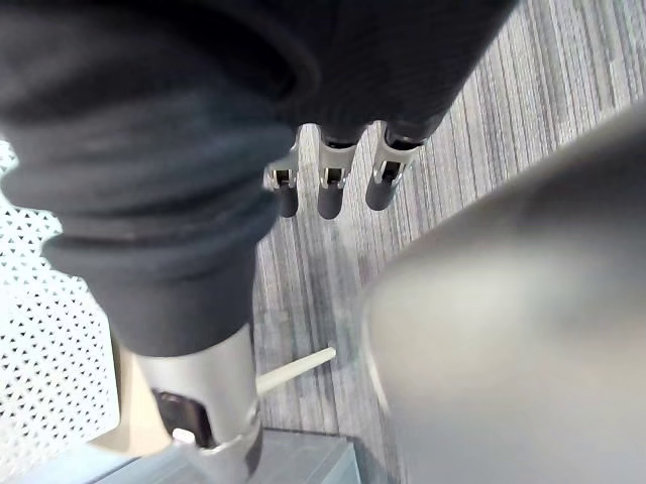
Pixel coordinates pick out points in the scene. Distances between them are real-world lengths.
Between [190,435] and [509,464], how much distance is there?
0.139m

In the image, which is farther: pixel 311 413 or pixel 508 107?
pixel 311 413

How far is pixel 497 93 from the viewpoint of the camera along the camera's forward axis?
1.739 feet

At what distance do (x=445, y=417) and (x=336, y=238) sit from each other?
558mm

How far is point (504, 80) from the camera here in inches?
20.64

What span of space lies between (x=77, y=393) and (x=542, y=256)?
1.427 ft

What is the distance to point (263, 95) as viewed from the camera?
52mm

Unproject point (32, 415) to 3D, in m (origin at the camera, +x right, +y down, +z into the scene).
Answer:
(-0.281, 0.162, 0.297)

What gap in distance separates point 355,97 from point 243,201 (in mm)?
35

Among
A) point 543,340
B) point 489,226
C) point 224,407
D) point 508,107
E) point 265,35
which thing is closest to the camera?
point 265,35

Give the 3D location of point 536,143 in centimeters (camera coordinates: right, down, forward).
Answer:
(36.9, -18.4, 50.5)

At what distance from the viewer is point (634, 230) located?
0.278 ft

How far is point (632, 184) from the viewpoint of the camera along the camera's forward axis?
0.313 ft

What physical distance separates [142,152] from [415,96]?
0.186ft

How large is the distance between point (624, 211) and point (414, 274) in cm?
8.0

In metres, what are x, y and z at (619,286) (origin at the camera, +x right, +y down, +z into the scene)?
(0.082, 0.009, 0.081)

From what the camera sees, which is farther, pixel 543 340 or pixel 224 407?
pixel 543 340

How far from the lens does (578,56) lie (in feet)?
1.544

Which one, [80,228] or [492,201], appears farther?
[492,201]

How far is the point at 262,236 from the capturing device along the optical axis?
0.203ft

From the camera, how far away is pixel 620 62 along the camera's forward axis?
44.5 centimetres

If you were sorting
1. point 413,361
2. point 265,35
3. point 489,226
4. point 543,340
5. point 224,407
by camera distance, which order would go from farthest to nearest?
point 413,361
point 489,226
point 543,340
point 224,407
point 265,35

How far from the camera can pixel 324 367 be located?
720 millimetres
